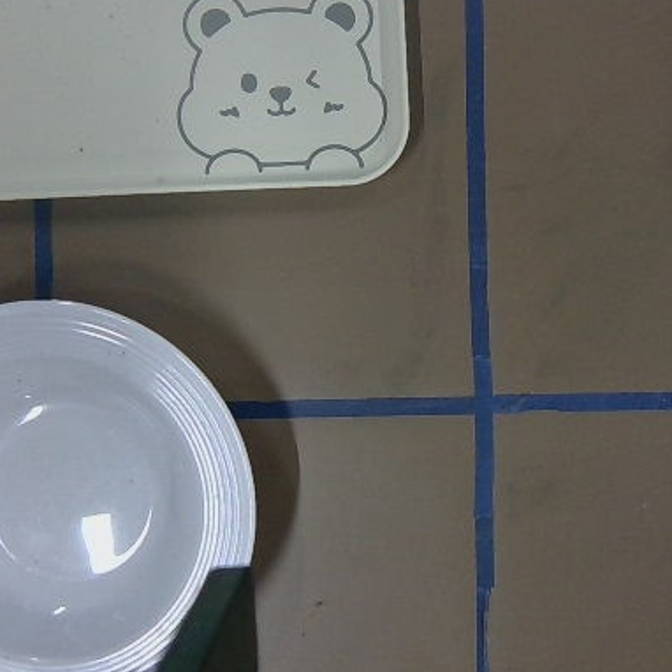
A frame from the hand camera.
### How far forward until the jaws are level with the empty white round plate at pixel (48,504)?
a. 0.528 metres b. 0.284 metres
b.

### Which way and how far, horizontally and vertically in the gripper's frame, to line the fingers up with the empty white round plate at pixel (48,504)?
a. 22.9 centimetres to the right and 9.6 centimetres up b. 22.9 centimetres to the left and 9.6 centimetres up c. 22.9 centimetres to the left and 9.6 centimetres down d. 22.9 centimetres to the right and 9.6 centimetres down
c.

